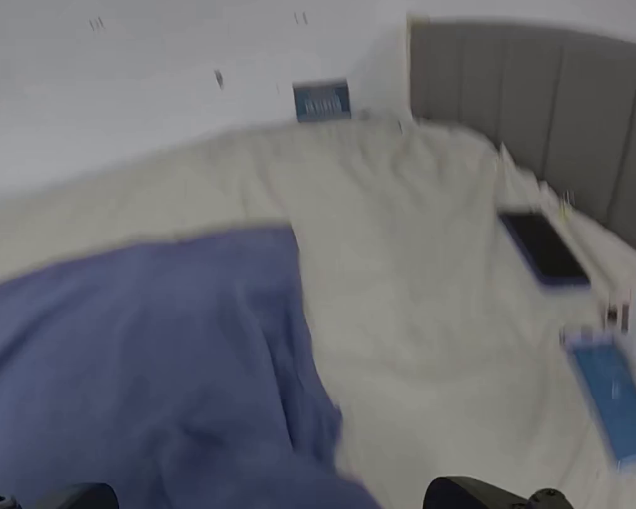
<question>Which one is more distant from the lens: point (139, 209) or point (213, 135)? Tell me briefly.</question>
<answer>Point (213, 135) is the farther one.</answer>
<question>Which one is more distant from the lens: point (72, 248) or point (486, 264)? Tell me briefly.</question>
<answer>Point (72, 248) is the farther one.</answer>
<question>Which one is more distant from the lens: point (146, 46) or point (438, 251)? Tell me briefly.</question>
<answer>Point (146, 46) is the farther one.</answer>
<question>I want to know how far point (297, 474) is from the camera. Tell me briefly.</question>
<answer>I'd estimate 22.0 cm.</answer>
